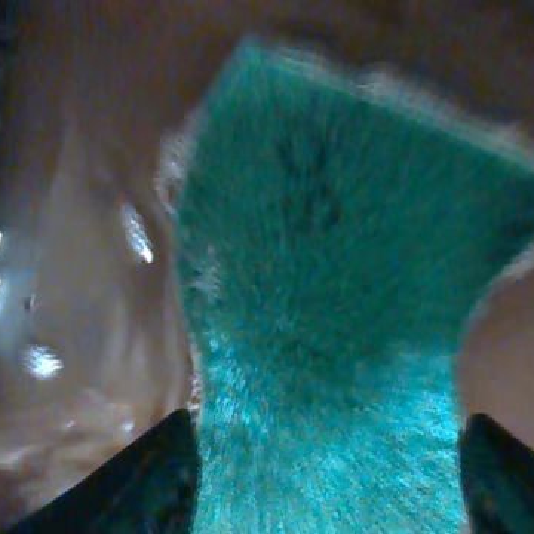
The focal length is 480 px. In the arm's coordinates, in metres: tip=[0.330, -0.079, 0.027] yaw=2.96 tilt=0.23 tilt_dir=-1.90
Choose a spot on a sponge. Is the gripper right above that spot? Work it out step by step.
Sponge: pixel (327, 282)
Where the gripper would land: (323, 408)
Offset right in the picture ≈ 0.001 m
Offset up in the picture ≈ 0.028 m
Picture right, in the arm's axes = (cos(yaw), sin(yaw)) = (cos(2.96), sin(2.96)) = (-0.984, 0.181)
Picture up, in the arm's axes = (-sin(yaw), cos(yaw)) = (-0.181, -0.984)
Move = offset right · picture right + offset up · picture up = 0.001 · (-0.984, 0.181) + 0.028 · (-0.181, -0.984) = (-0.006, -0.027) m
Target = tip + move = (0.330, -0.079) + (-0.006, -0.027) = (0.324, -0.106) m
Length of the move = √((-0.006)² + (-0.027)²) = 0.028 m
Lined up (within 0.02 m)? 0.028 ≥ 0.02, so no
